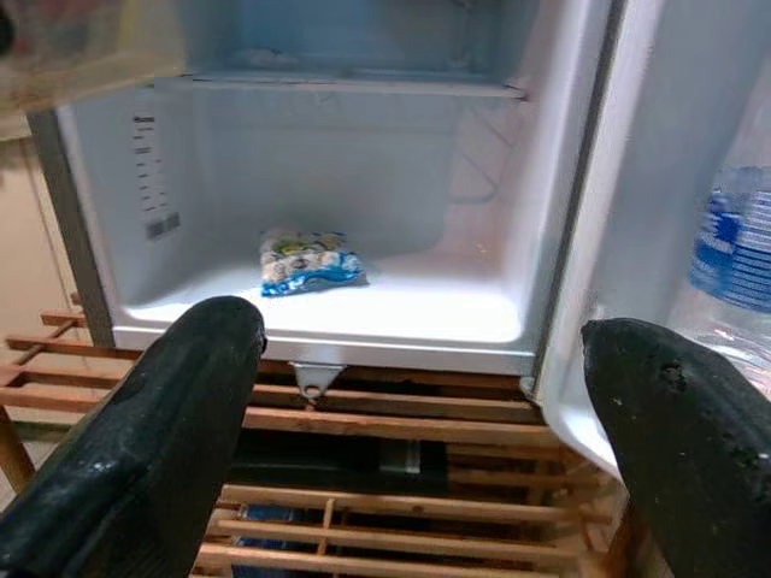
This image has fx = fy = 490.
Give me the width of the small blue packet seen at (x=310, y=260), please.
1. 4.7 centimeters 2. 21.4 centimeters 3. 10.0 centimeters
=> 3. 10.0 centimeters
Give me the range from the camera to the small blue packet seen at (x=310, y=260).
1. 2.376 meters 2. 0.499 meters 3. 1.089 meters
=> 2. 0.499 meters
